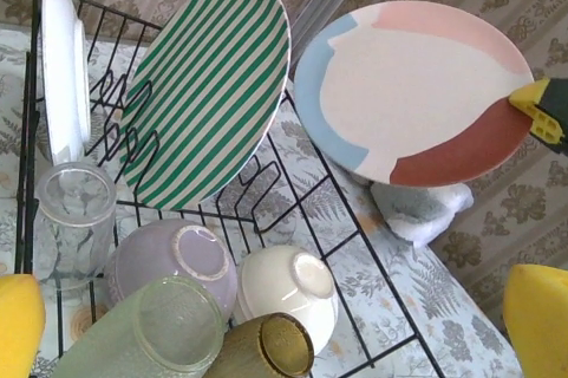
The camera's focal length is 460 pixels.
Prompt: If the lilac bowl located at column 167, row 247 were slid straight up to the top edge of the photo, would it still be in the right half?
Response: no

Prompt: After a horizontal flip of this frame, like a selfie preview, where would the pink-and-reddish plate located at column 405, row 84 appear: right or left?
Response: left

